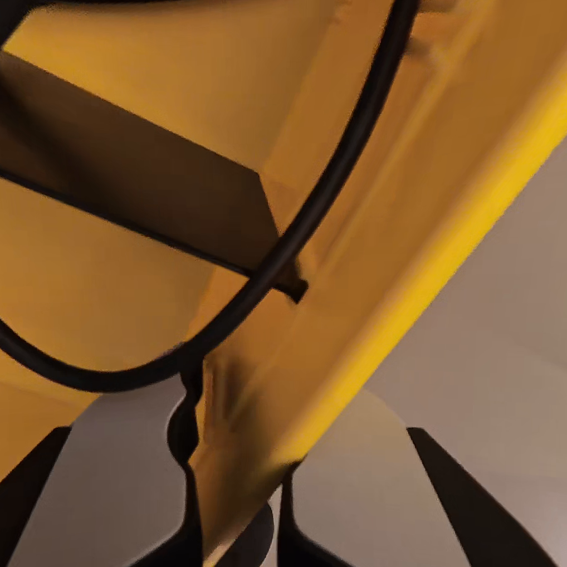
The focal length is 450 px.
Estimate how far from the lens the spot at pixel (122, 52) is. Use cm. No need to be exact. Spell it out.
fourteen centimetres

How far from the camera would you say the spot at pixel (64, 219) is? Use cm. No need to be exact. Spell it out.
sixteen centimetres

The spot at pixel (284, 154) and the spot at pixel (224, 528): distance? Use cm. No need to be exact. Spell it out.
ten centimetres

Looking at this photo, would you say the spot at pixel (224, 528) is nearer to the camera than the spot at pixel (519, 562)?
no

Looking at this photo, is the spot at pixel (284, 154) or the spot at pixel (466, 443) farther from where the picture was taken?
the spot at pixel (466, 443)

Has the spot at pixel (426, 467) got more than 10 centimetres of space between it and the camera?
no

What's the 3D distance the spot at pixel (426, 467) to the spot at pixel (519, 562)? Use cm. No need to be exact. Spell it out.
two centimetres

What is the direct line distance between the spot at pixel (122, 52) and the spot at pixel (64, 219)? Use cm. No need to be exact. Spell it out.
five centimetres

